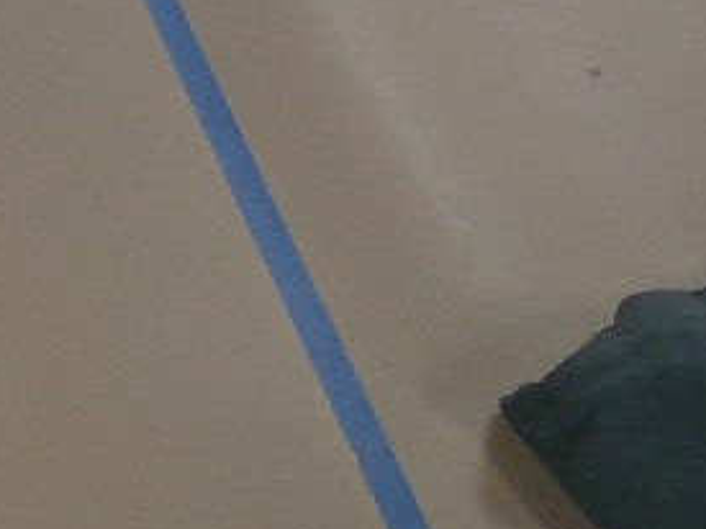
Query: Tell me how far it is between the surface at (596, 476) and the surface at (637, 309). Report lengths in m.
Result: About 0.055 metres
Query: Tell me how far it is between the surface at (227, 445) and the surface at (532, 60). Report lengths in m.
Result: About 0.168 metres
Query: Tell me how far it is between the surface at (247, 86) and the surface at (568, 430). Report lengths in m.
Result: About 0.145 metres
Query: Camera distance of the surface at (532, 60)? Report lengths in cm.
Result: About 39.5 centimetres
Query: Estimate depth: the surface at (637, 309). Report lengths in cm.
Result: About 34.4 centimetres
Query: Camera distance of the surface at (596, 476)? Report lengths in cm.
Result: About 31.1 centimetres
